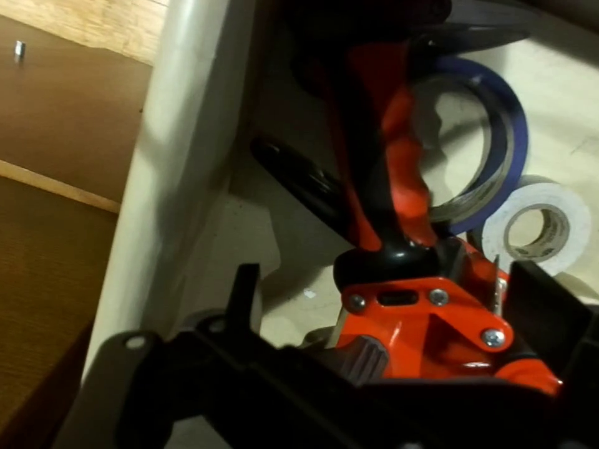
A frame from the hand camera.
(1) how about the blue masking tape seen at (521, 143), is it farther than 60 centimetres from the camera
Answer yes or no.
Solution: no
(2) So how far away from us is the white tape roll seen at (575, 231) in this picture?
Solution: It's 25.6 centimetres away.
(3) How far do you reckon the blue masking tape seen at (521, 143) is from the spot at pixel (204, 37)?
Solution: I'd say 19.6 centimetres.
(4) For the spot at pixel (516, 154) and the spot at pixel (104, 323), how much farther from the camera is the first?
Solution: The spot at pixel (516, 154) is 12.0 centimetres farther back.
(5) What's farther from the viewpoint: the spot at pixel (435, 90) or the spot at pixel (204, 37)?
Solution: Looks like the spot at pixel (435, 90).
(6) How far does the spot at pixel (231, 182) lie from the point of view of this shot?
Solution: 27.1 centimetres or so.
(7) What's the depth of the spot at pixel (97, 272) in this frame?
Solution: About 25.3 centimetres.
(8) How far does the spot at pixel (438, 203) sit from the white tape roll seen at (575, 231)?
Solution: Around 7.5 centimetres.
